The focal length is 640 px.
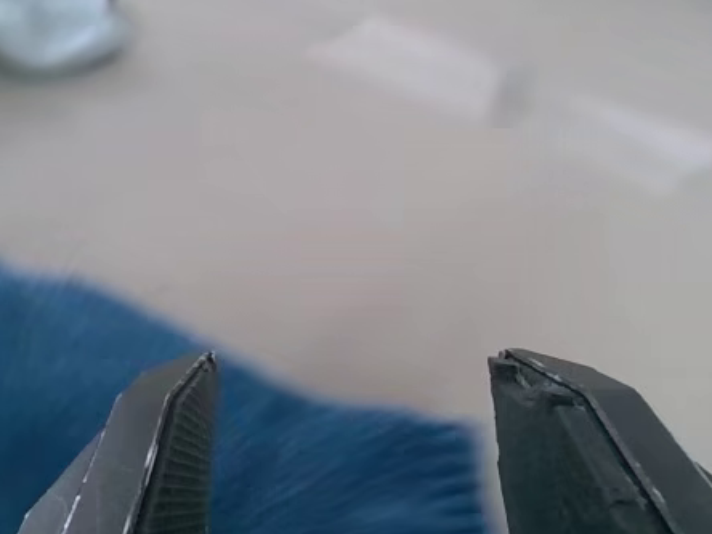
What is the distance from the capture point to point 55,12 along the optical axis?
0.275 meters

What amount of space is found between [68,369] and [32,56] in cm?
17.8

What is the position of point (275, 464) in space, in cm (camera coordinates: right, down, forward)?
(-1.7, 4.3, 13.2)

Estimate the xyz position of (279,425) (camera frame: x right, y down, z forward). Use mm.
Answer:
(-17, 36, 139)

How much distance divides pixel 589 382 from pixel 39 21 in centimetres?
27.7

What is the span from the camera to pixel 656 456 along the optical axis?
69mm

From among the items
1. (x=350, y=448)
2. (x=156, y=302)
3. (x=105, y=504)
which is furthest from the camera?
(x=156, y=302)

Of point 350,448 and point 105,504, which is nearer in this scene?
point 105,504

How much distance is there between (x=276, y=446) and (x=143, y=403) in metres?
0.066

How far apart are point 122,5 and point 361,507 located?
0.295 metres

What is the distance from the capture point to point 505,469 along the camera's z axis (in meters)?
0.095

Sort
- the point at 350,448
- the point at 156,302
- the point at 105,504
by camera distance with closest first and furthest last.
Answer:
1. the point at 105,504
2. the point at 350,448
3. the point at 156,302

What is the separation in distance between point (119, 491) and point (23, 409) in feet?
0.262

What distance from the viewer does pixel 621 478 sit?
0.219ft

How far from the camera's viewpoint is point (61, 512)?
0.060m

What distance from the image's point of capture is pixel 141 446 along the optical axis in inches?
2.63

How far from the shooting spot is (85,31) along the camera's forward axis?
0.270 m

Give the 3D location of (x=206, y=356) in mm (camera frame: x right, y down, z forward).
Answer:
(-22, 13, 92)

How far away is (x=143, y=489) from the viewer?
0.202 feet

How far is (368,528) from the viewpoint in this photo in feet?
0.407

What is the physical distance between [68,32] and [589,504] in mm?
281

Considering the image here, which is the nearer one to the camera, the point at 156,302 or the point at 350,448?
the point at 350,448
